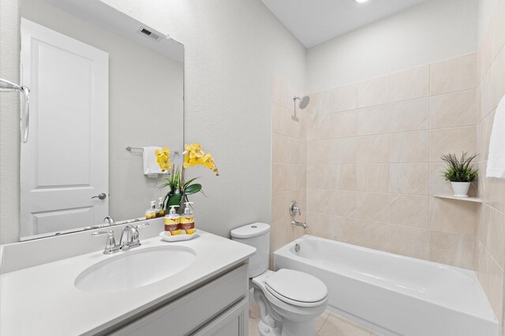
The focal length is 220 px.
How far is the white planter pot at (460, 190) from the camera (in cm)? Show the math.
Opposite edges: (450, 183), (470, 183)
True size ≈ 15.1 cm
Size in the image = 470 - 450 = 20 px
Depth = focal length * true size / size in the image = 220 * 15.1 / 20 = 166.1 cm
